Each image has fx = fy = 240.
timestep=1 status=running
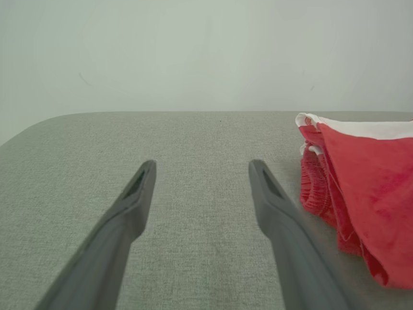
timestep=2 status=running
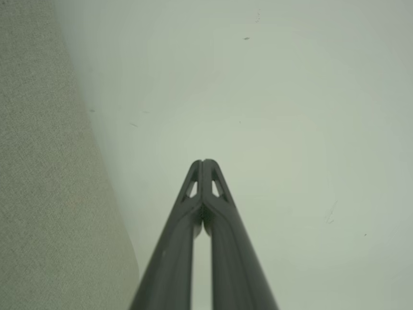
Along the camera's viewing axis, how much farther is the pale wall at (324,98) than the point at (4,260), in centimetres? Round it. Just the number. 16
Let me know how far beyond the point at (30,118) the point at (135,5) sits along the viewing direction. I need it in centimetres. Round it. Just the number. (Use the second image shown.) 8
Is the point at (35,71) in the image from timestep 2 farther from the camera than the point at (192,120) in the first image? no
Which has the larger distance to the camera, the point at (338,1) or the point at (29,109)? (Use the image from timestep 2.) point at (338,1)
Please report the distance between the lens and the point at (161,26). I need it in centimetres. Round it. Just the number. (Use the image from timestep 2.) 38
